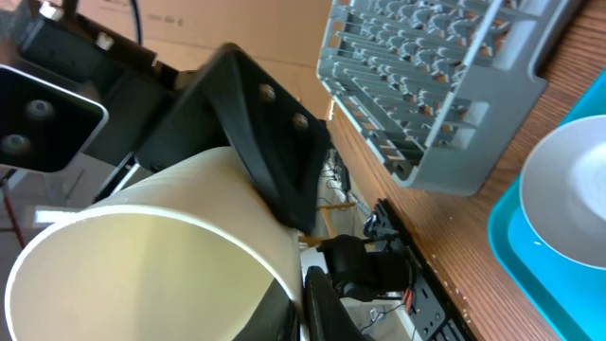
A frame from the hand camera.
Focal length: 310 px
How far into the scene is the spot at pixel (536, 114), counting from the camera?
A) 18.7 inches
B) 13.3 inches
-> B) 13.3 inches
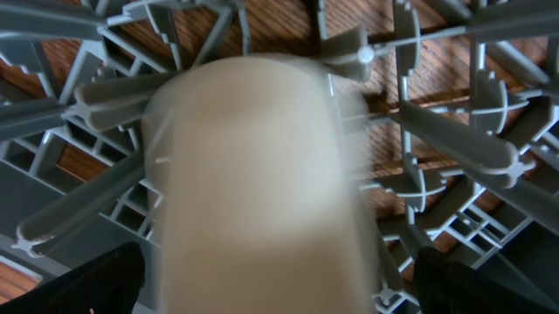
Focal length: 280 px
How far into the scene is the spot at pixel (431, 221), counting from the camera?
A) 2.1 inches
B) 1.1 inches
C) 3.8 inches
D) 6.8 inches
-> D) 6.8 inches
